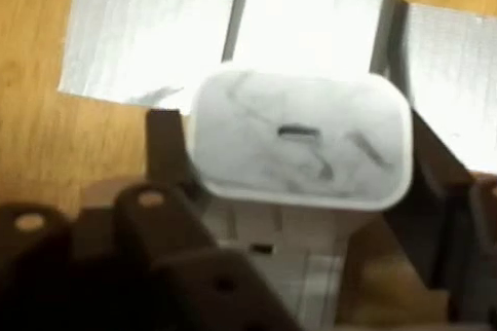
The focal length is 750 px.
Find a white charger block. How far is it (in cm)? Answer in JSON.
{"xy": [297, 139], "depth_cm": 14.0}
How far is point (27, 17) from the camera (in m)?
0.25
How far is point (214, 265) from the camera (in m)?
0.10
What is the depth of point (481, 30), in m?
0.23
